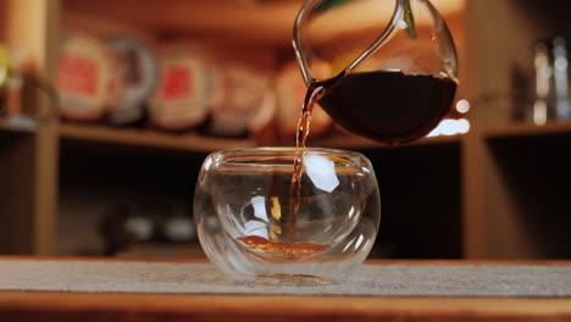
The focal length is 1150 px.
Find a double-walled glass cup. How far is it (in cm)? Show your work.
Location: (282, 218)
Endpoints: (194, 211), (380, 214)
Apparent size = √((380 − 194)² + (214 − 211)²) = 186 px
True size ≈ 7.5 cm
Distance = focal length × true size ÷ apparent size = 1150 × 7.5 ÷ 186 = 46.4 cm
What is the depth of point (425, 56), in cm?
53.5
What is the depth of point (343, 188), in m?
0.466
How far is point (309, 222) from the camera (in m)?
0.463
